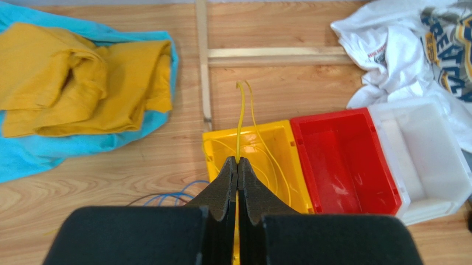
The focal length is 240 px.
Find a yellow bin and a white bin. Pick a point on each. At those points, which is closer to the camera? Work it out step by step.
Yellow bin: pixel (276, 131), depth ~ 33.1 cm
White bin: pixel (430, 169), depth ~ 37.7 cm
Compare the depths: 33.1 < 37.7
Closer to the camera: yellow bin
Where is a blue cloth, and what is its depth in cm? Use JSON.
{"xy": [33, 154], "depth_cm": 31.8}
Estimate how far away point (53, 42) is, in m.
0.309
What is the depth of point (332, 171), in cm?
39.4
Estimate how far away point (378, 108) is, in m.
0.346
